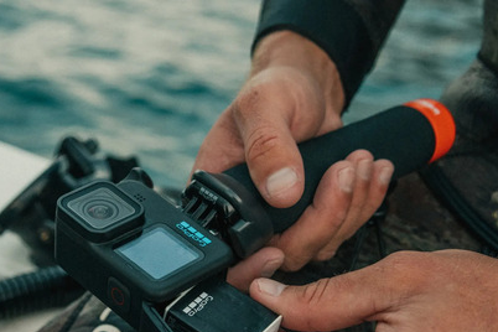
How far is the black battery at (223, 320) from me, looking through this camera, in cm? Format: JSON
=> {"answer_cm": 38.8}
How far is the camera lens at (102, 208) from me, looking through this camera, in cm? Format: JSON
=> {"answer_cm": 39.4}
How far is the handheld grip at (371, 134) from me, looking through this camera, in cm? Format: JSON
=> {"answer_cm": 45.9}
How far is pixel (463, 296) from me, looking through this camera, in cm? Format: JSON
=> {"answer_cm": 38.0}
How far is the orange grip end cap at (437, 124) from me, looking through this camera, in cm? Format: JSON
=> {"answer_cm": 46.8}
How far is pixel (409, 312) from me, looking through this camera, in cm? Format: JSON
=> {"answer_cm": 38.0}
